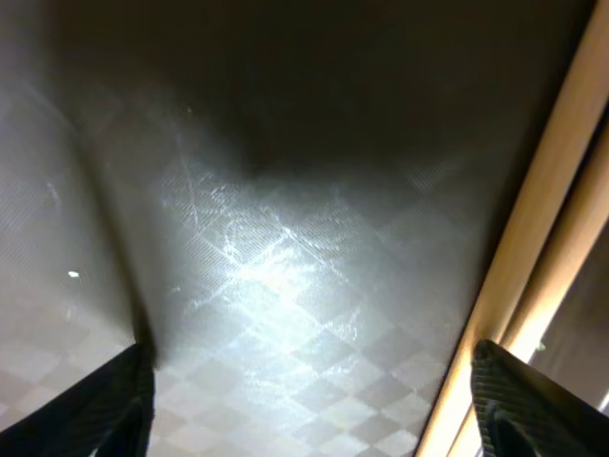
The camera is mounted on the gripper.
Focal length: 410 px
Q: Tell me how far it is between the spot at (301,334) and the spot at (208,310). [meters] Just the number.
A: 0.023
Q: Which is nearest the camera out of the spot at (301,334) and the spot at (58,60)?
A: spot at (58,60)
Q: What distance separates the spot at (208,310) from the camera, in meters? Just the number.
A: 0.093
